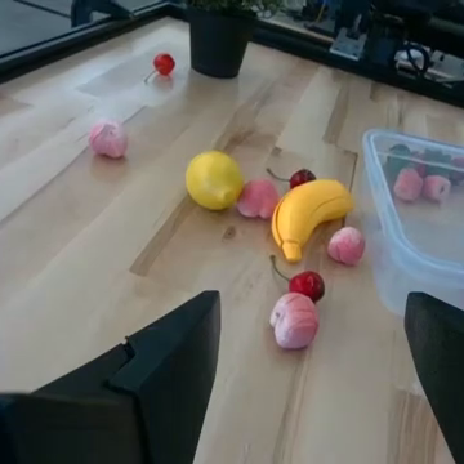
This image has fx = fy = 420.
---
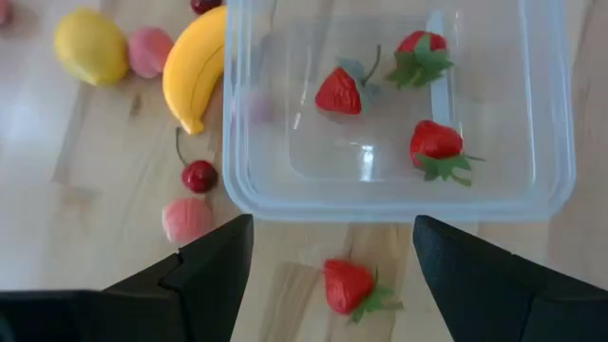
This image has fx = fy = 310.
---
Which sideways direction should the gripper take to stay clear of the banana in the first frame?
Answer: Left.
